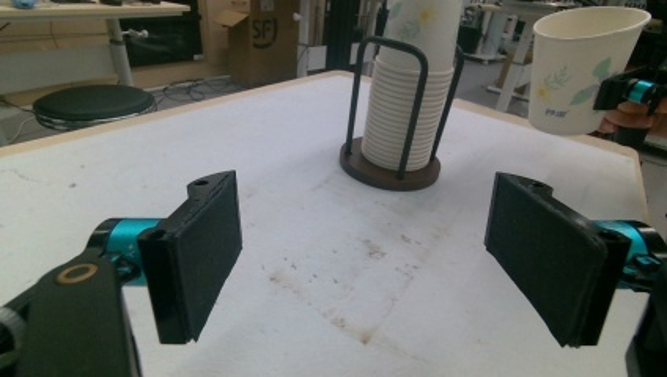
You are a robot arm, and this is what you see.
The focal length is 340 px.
Input: Which is farther away in this picture, the spot at x=472, y=340 or the spot at x=87, y=170?
Output: spot at x=87, y=170
Input: Please report the distance between the lens and the spot at x=345, y=362. [cm] Leave out the unit.
Output: 17.8
Input: Distance between the spot at x=472, y=340 and the spot at x=29, y=195 please
[cm] Leave out the unit.
Output: 34.5
Input: What's farther from the viewpoint: the spot at x=258, y=25 or the spot at x=29, y=195?
Output: spot at x=258, y=25
Input: Relative to the camera, is the spot at x=216, y=170 farther off than the spot at x=587, y=104?
Output: Yes.
Input: how far between the spot at x=87, y=170 and the spot at x=345, y=362
[cm] Leave out the unit.
Output: 29.0
